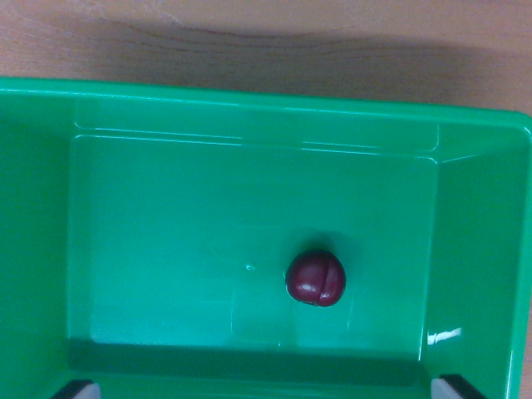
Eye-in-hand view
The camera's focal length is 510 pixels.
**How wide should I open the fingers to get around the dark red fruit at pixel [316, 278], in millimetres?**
Roughly 53 millimetres.

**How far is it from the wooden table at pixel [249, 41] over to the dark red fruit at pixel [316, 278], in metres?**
About 0.222 metres.

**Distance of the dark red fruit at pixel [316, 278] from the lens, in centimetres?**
I'd estimate 44.7 centimetres.

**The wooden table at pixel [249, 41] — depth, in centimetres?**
Maybe 46.2 centimetres.

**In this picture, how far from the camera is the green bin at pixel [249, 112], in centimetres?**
Its depth is about 35.4 centimetres.

